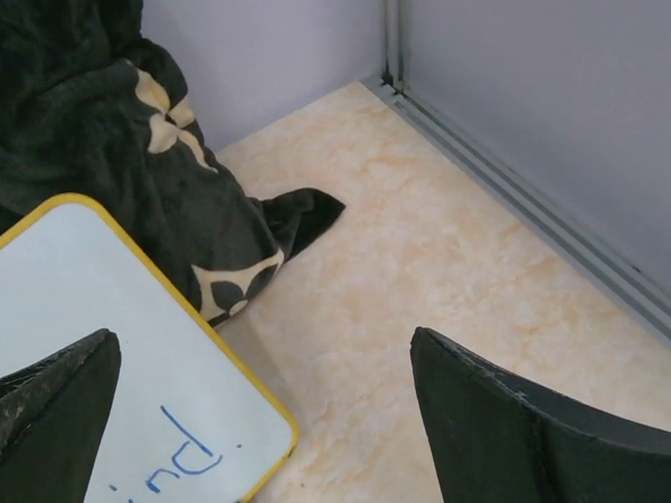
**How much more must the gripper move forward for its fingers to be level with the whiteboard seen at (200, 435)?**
6.6 centimetres

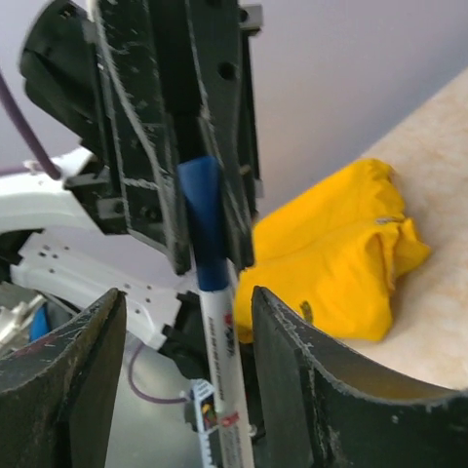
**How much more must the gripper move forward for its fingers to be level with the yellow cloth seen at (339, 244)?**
24.8 centimetres

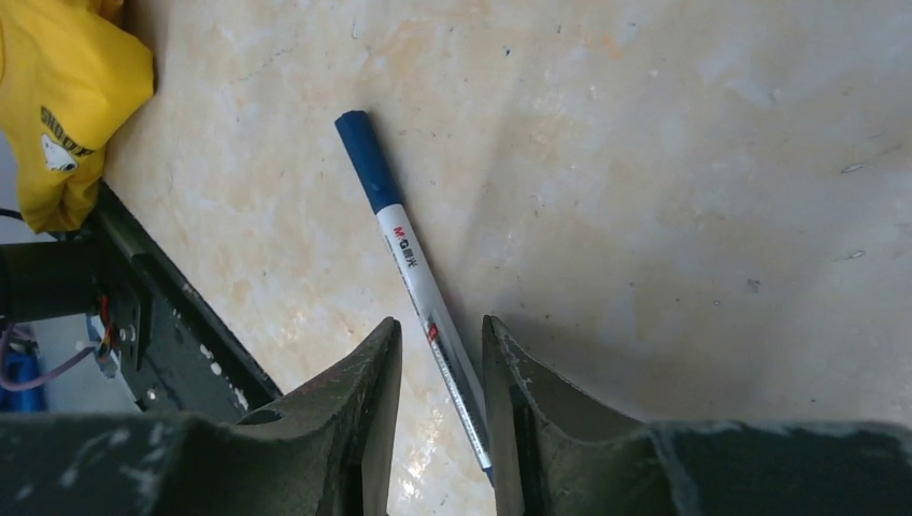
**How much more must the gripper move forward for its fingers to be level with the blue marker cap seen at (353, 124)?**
6.7 centimetres

